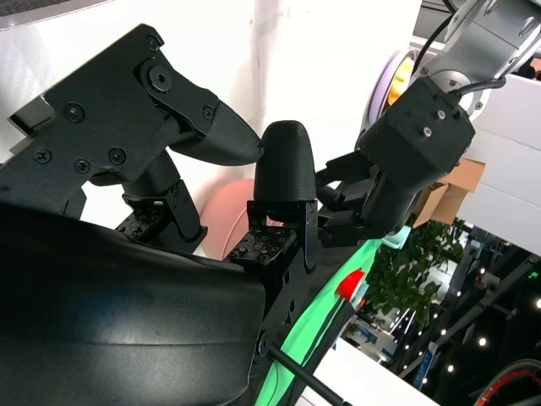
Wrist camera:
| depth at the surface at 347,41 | 498 mm |
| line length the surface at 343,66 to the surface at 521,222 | 2162 mm |
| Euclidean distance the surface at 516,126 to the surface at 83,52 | 2050 mm |
